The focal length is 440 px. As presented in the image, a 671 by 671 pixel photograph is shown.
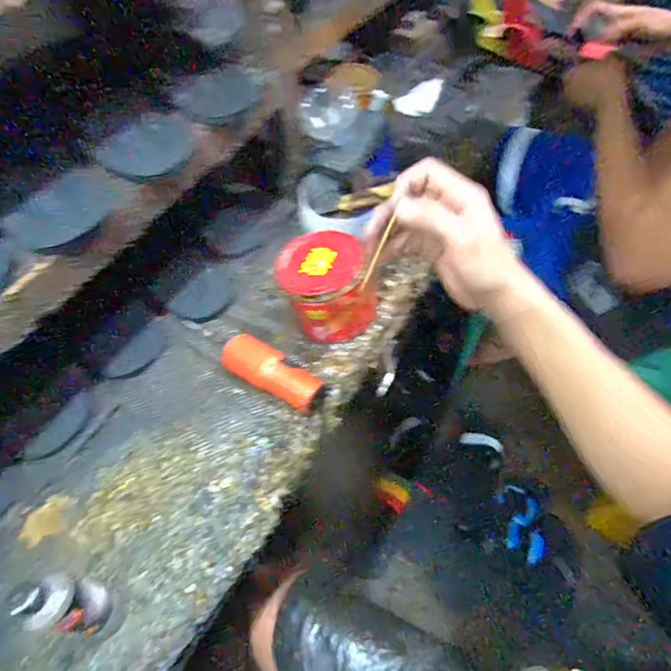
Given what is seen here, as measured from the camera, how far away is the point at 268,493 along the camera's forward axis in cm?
45.3

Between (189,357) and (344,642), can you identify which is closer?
(344,642)

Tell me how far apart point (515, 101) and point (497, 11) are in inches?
6.67

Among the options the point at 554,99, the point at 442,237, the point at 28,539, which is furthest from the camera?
the point at 554,99

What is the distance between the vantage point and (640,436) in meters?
0.362

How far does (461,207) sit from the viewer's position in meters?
0.354

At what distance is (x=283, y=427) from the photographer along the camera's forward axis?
1.614 ft

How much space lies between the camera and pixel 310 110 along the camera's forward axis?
1.974ft

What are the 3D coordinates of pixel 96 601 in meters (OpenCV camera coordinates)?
(-0.202, 0.225, 0.370)

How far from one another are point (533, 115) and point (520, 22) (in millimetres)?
174

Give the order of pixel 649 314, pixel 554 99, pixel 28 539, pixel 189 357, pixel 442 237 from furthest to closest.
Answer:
pixel 554 99 > pixel 649 314 > pixel 189 357 > pixel 28 539 > pixel 442 237

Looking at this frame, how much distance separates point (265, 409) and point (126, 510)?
6.95 inches

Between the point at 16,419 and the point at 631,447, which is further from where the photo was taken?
the point at 16,419

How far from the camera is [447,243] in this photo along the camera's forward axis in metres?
0.349

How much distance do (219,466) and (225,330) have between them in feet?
0.592

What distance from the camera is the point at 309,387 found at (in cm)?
47.3

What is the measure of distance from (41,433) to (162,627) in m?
0.249

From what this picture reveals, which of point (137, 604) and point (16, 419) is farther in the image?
point (16, 419)

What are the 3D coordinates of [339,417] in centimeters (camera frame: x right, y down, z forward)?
(0.4, 9.3, 49.8)

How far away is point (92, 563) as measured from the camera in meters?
0.433

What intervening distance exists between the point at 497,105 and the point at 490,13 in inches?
6.55

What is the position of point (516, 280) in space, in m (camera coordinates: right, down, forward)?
(0.147, -0.045, 0.358)

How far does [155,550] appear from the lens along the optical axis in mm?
438
